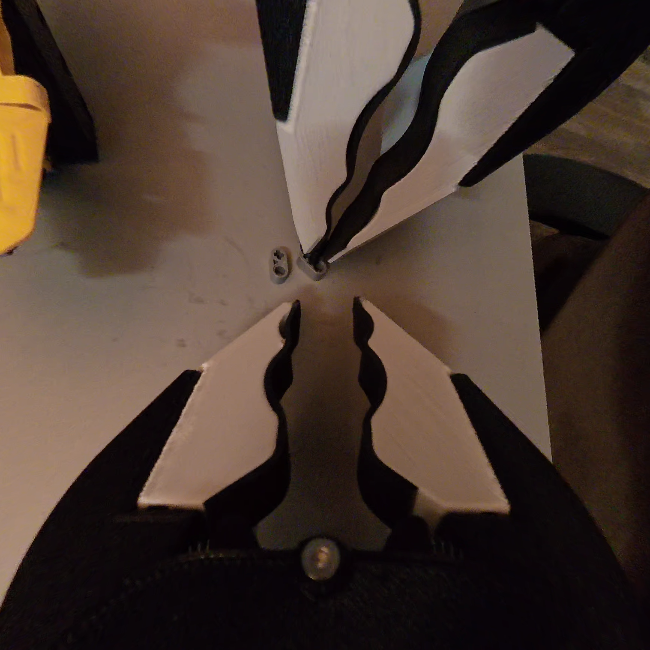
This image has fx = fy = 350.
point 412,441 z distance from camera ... 2.9 in
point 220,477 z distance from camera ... 2.6 in
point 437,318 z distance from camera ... 7.3 in
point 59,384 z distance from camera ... 5.2 in
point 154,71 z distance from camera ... 7.5 in
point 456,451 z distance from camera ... 2.8 in
